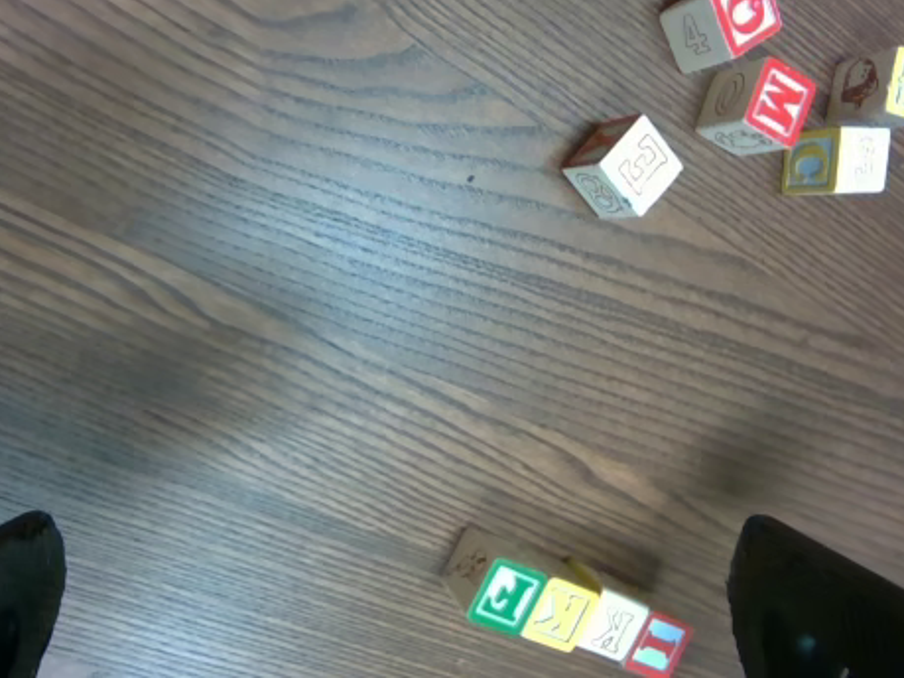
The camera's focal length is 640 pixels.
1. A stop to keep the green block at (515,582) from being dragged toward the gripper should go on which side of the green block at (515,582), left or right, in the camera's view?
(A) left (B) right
A
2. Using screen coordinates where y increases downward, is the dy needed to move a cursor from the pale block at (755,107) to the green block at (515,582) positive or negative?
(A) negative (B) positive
B
